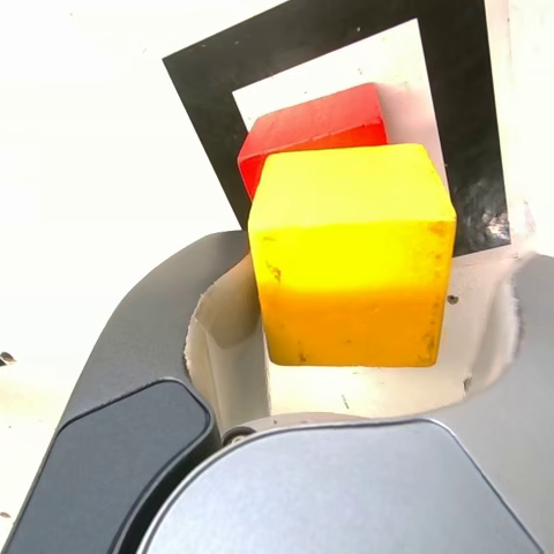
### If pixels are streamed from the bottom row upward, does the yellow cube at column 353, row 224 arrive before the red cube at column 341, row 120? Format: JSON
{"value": "yes"}

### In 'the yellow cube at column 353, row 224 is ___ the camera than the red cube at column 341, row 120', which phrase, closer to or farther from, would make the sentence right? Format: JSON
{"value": "closer to"}

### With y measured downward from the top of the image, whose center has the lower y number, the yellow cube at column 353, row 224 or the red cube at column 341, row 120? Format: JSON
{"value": "the red cube"}

